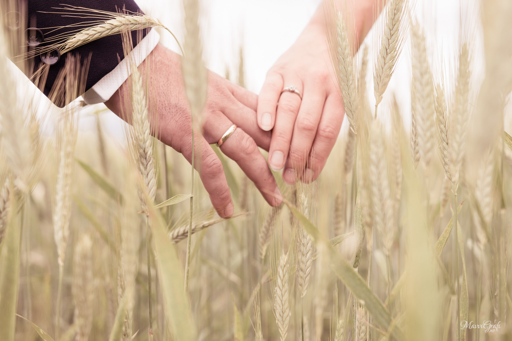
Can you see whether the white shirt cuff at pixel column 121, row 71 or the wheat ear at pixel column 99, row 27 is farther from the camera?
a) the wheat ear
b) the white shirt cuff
b

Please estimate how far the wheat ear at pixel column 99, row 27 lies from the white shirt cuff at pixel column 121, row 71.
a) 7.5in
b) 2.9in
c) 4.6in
b

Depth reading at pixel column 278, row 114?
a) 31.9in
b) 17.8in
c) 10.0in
b

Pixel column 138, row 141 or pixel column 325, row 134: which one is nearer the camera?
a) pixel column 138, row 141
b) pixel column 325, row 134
a

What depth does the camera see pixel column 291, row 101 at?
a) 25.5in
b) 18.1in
b

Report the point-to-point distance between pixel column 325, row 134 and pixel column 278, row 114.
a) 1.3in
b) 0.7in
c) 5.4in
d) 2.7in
d

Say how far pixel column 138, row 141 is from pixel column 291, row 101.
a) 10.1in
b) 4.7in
a

